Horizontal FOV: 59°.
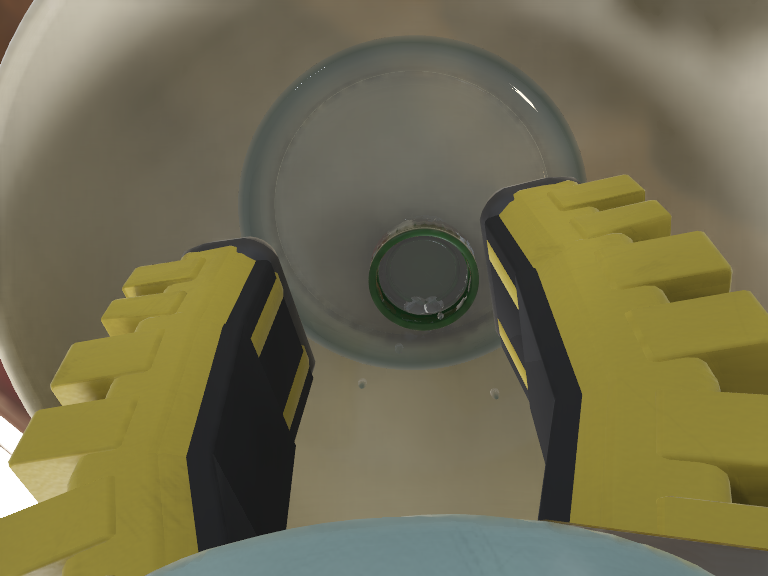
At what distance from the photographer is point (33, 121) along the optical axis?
11.2 centimetres

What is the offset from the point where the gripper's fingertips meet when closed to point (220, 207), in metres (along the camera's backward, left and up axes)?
(-0.044, 0.040, 0.025)

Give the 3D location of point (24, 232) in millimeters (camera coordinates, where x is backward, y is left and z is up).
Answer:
(-121, 64, 10)

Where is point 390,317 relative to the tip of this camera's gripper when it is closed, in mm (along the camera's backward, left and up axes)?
(-54, 0, -2)

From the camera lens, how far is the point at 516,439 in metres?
0.170

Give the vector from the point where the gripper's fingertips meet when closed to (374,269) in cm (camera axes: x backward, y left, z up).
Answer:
(-4.9, 0.4, 1.0)

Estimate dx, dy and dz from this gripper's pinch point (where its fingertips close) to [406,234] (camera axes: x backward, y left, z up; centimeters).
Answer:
(-4.5, -0.4, 1.8)

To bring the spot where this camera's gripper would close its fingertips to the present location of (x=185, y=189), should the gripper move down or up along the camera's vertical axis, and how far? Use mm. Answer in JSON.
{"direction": "up", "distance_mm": 28}

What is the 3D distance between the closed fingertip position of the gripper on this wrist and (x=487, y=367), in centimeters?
6.7

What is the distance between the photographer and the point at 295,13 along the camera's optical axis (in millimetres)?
138

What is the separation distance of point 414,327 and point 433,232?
0.026 metres

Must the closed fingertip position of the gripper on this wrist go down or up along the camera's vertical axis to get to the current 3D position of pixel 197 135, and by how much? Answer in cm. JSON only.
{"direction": "up", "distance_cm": 3.9}

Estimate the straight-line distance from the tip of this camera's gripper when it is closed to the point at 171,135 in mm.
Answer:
65

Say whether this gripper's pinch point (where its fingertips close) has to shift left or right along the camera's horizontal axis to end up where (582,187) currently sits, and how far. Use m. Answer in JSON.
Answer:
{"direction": "right", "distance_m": 0.030}

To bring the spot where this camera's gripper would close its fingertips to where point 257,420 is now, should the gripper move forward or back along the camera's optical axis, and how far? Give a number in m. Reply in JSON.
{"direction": "back", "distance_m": 0.018}

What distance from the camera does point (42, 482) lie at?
0.085 m

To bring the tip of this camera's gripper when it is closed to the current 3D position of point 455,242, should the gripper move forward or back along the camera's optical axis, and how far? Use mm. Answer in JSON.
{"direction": "forward", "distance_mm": 45}

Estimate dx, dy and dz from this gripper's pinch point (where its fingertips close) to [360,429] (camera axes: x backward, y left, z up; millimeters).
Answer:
(-58, 8, -31)

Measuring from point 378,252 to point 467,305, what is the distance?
0.086 feet

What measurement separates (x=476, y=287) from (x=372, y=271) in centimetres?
2.6
